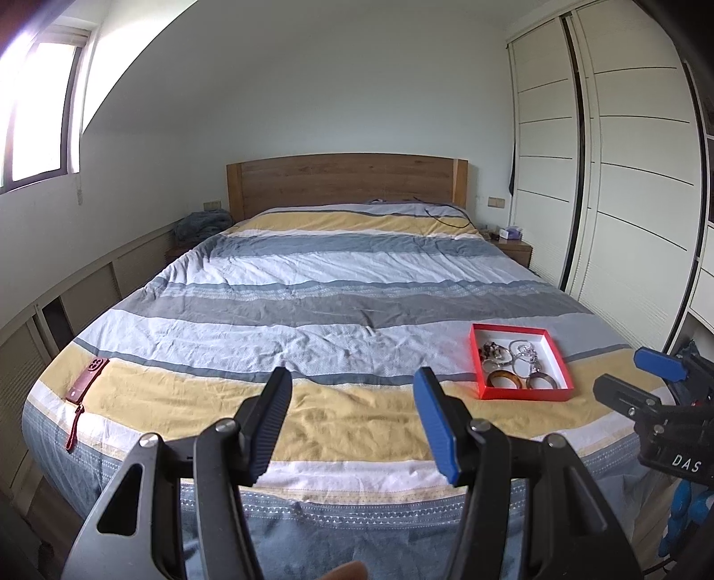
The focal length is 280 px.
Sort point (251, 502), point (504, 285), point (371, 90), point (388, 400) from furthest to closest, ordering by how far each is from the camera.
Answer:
point (371, 90) > point (504, 285) > point (388, 400) > point (251, 502)

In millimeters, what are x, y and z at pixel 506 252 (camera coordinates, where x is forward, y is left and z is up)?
(1796, -1140, 357)

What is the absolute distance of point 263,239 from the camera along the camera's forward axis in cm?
143.1

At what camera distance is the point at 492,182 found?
192.4cm

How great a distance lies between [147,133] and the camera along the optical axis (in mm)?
1227

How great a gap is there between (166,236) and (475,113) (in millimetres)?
2608

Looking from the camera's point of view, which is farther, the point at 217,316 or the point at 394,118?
the point at 394,118

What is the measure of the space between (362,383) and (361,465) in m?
0.172

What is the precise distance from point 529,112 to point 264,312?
2.359 m

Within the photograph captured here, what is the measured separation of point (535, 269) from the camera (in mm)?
1748

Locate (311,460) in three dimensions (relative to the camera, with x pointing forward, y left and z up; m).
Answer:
(0.334, 0.059, -0.223)

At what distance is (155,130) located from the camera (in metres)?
1.296

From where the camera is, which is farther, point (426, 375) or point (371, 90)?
point (371, 90)

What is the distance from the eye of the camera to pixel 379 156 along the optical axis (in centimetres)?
180.6

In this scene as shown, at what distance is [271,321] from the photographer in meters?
0.673

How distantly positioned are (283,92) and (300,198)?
897mm

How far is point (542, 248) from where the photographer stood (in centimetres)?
164.4
